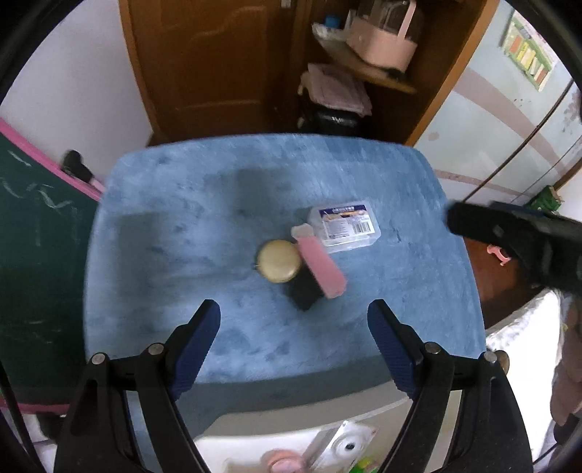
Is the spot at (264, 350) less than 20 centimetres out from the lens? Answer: no
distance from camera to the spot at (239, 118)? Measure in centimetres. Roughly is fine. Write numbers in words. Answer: one hundred eighteen centimetres
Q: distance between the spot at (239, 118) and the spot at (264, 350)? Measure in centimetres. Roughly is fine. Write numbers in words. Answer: one hundred thirty-two centimetres
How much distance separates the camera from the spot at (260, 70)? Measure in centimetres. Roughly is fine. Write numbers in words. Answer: ninety centimetres
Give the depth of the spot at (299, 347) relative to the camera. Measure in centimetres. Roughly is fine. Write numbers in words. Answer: twenty-four centimetres
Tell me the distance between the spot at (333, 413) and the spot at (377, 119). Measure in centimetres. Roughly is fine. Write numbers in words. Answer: ninety-nine centimetres
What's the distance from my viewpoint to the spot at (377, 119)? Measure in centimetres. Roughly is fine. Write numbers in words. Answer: eighty centimetres
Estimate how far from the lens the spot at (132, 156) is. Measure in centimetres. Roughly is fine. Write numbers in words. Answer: thirty-two centimetres
